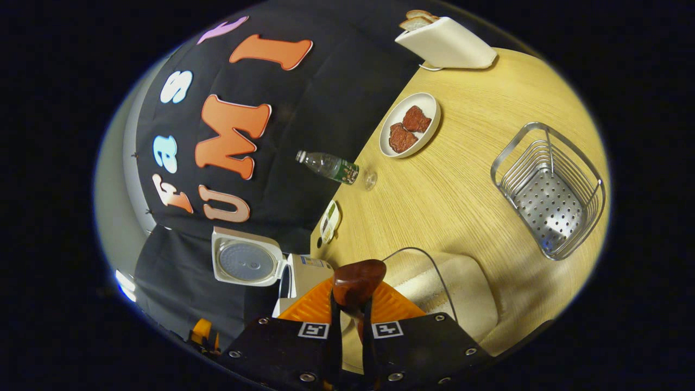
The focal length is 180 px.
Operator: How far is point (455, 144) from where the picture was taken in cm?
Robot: 23.6
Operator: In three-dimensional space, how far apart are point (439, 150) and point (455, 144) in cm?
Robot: 3.8
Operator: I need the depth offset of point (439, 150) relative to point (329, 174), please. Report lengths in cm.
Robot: -14.6
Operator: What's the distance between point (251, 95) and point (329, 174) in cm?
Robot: 42.3
